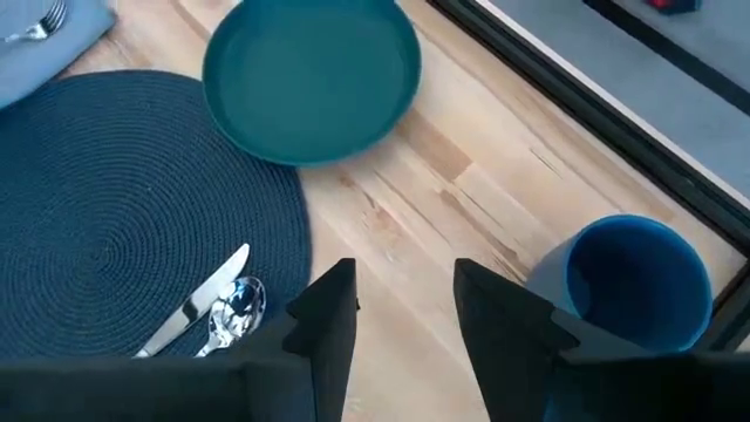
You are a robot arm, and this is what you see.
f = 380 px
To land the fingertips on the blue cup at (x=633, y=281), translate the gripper 17.4 centimeters right, 8.5 centimeters down and 13.8 centimeters forward.
